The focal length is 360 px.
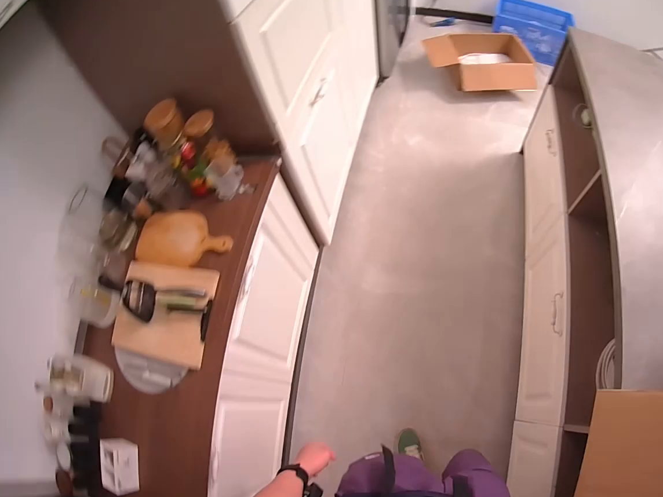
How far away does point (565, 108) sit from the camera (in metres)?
1.17

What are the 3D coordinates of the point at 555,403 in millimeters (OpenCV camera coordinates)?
(645, 459, 830)

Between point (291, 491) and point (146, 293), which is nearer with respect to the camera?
point (291, 491)

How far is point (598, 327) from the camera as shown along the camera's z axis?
0.82 metres

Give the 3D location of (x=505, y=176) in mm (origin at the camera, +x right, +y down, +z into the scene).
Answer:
(915, -408, 1733)

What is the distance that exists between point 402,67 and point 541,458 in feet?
7.80

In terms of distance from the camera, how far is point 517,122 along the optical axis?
71.96 inches

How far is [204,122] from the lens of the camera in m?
0.83

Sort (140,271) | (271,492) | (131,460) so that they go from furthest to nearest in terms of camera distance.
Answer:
(140,271) > (131,460) > (271,492)

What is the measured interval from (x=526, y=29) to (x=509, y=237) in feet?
5.62

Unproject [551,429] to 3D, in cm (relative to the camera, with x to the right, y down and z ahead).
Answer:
(63.4, 54.6, 81.8)

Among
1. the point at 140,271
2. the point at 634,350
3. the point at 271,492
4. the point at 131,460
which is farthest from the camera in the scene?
the point at 140,271

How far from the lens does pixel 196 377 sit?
79.7 centimetres

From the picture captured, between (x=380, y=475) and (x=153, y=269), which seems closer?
(x=380, y=475)

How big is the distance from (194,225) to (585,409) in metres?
1.20

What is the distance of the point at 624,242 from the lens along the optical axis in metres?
0.62

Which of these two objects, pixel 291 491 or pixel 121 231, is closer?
pixel 291 491

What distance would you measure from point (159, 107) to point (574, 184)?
1335 millimetres

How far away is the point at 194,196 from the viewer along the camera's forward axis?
3.217 feet

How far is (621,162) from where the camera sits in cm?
69.9

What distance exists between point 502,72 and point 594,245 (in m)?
1.49

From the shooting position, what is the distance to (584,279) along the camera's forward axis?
34.85 inches

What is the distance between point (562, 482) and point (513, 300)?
95.2 cm
